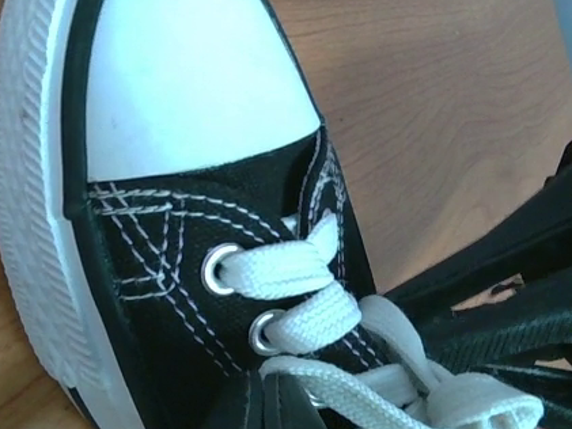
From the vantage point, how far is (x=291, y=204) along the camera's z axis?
0.373 feet

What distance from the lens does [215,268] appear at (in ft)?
0.308

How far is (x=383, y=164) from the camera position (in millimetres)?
221

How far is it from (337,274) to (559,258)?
0.063m

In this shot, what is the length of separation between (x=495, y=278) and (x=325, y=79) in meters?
0.098

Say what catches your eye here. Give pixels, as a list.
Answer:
- lace strand [326,376]

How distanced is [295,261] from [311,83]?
109 millimetres

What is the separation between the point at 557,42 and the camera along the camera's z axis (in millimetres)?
503

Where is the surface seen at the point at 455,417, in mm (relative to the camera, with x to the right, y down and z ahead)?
(32, 38, 100)

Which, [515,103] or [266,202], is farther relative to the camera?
[515,103]

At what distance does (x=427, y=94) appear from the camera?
0.871 feet

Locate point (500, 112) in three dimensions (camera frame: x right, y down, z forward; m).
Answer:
(0.137, -0.066, 0.346)

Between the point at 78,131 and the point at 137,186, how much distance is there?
0.043 feet

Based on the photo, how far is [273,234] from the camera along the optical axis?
99 millimetres

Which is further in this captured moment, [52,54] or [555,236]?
[555,236]

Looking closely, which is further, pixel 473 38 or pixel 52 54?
pixel 473 38

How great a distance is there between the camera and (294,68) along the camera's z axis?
0.128 meters

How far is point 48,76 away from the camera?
8.4cm
